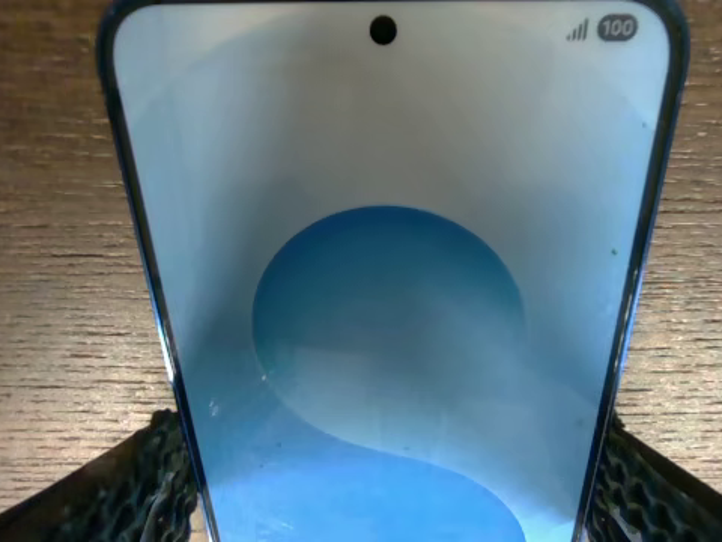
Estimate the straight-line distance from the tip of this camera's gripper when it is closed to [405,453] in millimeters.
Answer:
9

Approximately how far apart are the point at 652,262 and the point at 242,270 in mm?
66

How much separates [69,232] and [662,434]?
0.378 ft

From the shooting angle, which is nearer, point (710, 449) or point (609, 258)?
point (609, 258)

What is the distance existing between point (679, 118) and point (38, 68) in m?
0.10

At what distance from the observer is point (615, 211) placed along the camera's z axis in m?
0.07

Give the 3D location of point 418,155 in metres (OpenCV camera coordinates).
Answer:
(0.008, -0.015, 0.065)

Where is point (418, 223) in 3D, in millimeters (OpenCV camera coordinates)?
(8, -7, 69)

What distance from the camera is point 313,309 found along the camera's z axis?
7.7 centimetres

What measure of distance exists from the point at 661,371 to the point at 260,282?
0.07 metres

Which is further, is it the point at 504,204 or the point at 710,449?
the point at 710,449

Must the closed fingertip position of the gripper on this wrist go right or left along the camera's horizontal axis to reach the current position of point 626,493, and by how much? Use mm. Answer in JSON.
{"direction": "right", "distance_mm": 37}

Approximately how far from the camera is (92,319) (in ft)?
0.30

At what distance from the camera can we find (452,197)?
0.220 ft

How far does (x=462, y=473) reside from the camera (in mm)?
87

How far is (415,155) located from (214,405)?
5.5cm

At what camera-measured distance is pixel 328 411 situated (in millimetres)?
84

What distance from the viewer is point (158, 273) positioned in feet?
0.25

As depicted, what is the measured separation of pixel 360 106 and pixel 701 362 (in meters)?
0.08

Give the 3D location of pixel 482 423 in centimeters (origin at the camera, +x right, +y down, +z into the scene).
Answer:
(2.1, 2.6, 8.2)

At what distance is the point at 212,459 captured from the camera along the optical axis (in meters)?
0.09

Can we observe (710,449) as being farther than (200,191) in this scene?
Yes

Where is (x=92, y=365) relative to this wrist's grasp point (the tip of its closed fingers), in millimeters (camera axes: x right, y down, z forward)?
(-58, -16, 2)

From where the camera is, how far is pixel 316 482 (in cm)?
9.1

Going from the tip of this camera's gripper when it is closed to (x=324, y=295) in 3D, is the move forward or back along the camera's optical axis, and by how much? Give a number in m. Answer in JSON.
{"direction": "back", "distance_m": 0.019}
